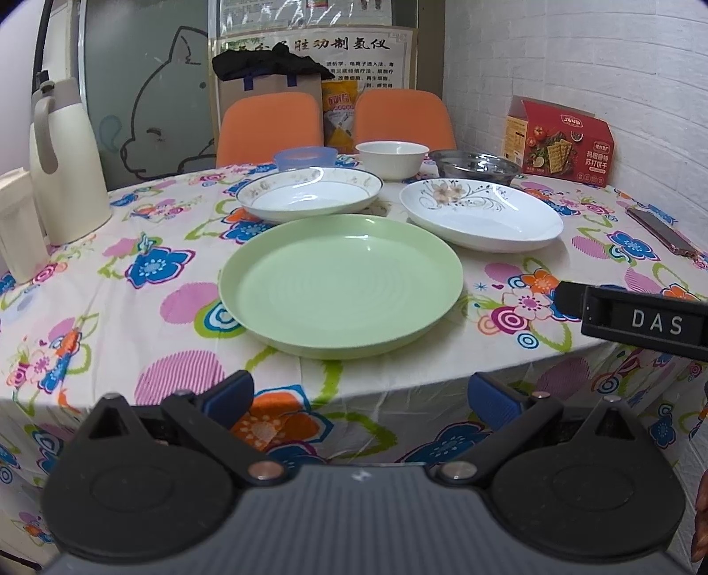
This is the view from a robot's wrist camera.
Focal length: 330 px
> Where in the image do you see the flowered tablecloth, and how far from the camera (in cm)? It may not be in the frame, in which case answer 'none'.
(133, 319), 21.3 cm
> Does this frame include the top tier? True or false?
False.
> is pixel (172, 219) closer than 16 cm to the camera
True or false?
False.
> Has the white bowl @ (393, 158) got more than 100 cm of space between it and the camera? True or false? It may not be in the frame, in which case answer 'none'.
False.
